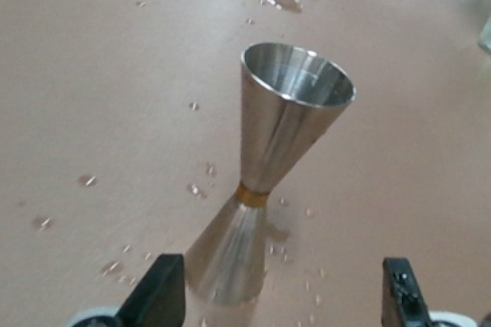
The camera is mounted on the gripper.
[request] Distance, please: fingertips to the jigger at (269,164). In inches, please. Leave out the unit.
[reply] 2.3
